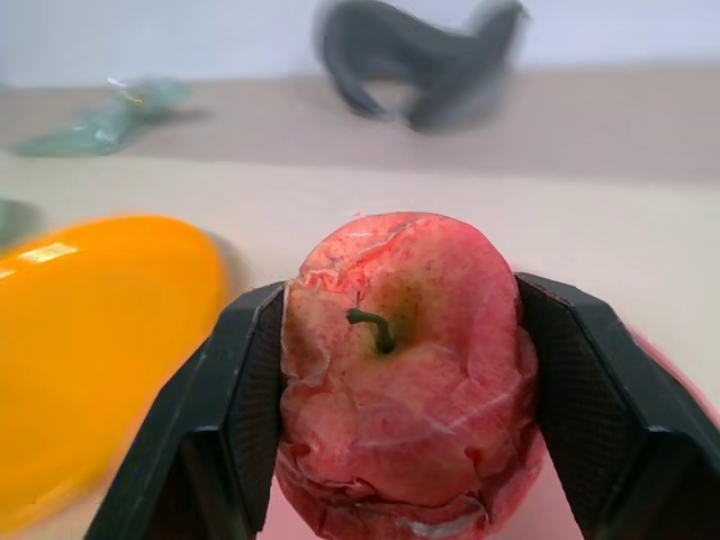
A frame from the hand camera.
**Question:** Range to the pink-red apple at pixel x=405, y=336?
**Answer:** ~8.7 cm

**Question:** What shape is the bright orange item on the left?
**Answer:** Round, with a curved edge

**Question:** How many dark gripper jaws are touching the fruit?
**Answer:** Two

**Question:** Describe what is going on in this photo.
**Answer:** A dark gripper is holding a wrinkled, pink-red apple with a short green stem above a pale surface. A bright orange dish-like item is on the left, and something pink lies underneath the apple. In the blurry background there are a curved grey object and a crumpled, translucent greenish item.

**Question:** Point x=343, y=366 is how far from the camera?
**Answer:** ~8.0 cm

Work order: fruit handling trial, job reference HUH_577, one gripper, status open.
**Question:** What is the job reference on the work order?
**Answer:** The job reference is HUH_577.

